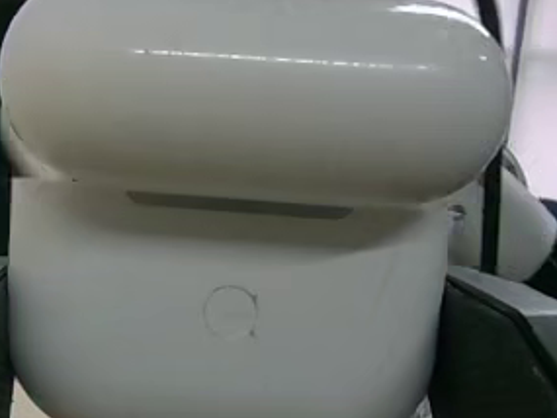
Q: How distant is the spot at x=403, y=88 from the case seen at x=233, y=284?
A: ~27 mm
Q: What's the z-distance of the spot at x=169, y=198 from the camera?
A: ~82 mm
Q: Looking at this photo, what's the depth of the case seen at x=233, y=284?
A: ~85 mm
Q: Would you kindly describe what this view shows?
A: A glossy white case, like one for wireless earbuds, fills most of the view, with a grey strip near its seam and a faint circle below. Dark gripper parts are visible at the sides. Another white object is partly visible behind it on the right.
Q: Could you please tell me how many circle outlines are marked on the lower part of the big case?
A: Just one
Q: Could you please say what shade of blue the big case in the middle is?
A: The big case is actually white, not blue.
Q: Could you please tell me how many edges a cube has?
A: Twelve edges
